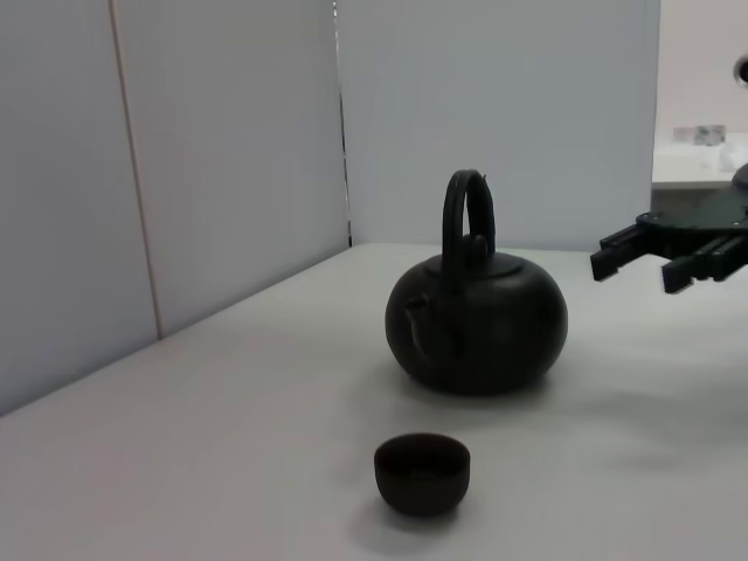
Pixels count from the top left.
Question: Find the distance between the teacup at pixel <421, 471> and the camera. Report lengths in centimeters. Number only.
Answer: 39.2

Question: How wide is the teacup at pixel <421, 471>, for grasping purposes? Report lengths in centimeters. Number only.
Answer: 4.8

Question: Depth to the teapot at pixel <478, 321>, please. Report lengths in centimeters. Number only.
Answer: 47.1

